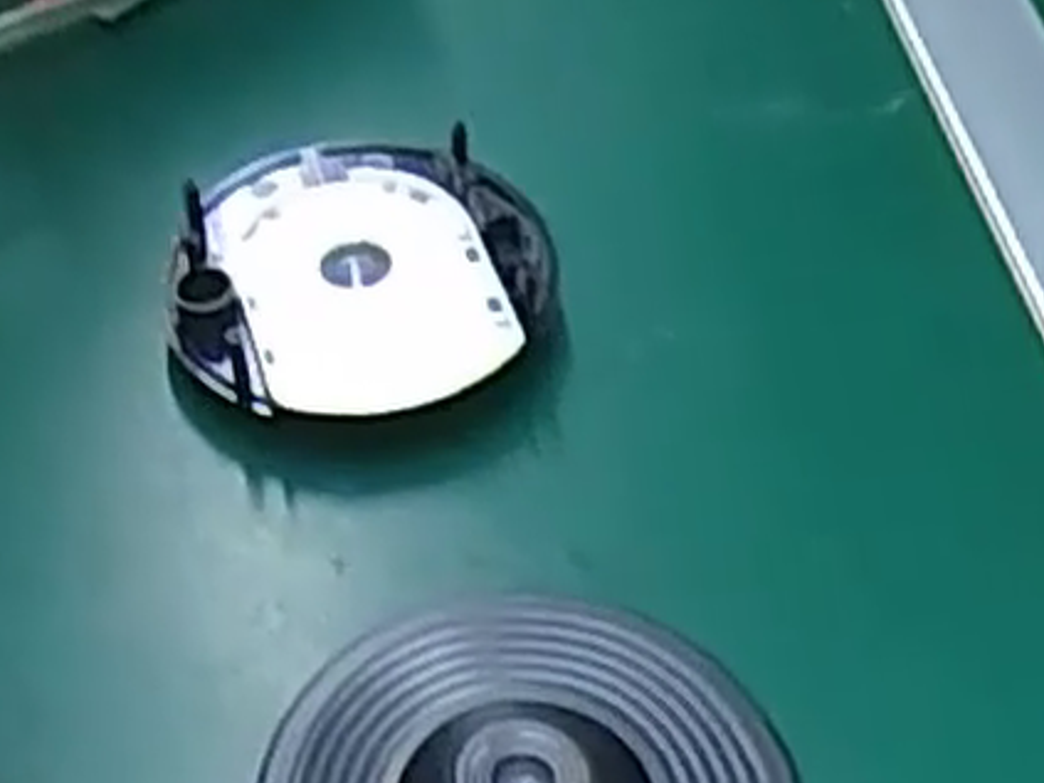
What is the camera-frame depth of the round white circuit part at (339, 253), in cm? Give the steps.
Edge pixels: (169, 272), (554, 272)
True size across the view: about 9.6 cm
Size in pixels = 554 - 169 = 385 px
Focal length: about 1830 px
Distance from the camera = focal length * true size / size in pixels = 1830 * 9.6 / 385 = 45.6 cm
